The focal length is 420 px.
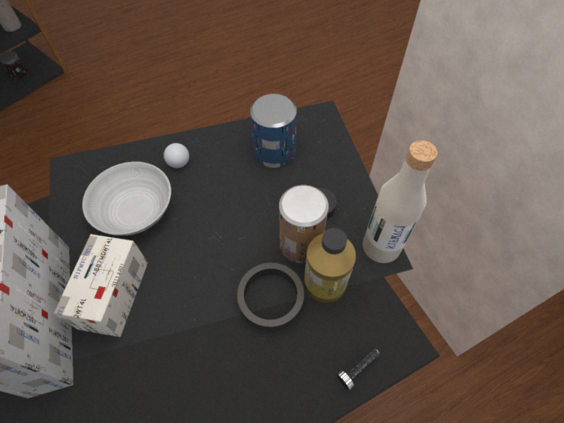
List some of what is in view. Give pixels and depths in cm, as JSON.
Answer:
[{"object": "bottle", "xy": [328, 265], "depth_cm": 51.9}, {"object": "box", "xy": [103, 285], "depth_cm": 54.6}, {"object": "ball", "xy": [176, 155], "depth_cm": 70.5}]

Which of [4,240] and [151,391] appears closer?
[4,240]

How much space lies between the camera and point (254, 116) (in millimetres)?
653

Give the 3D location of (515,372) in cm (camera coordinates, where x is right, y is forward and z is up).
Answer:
(68.8, 123.2, -47.5)

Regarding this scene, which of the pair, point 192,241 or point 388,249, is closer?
point 388,249

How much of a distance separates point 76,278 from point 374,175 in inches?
35.96

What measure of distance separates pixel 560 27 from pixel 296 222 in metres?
0.465

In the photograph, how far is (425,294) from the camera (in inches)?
50.17

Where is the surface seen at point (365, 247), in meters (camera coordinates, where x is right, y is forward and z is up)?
(0.129, 0.642, -0.056)

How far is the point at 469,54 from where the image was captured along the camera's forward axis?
74.8cm

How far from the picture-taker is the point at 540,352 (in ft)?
4.140

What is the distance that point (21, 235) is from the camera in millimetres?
514

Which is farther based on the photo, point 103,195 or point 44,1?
point 44,1

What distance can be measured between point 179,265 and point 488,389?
104.0 cm

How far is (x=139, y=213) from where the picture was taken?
2.249 feet

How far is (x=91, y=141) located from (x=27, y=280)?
1348mm

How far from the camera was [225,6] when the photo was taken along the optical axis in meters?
2.183

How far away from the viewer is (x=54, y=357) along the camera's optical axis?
0.519 metres
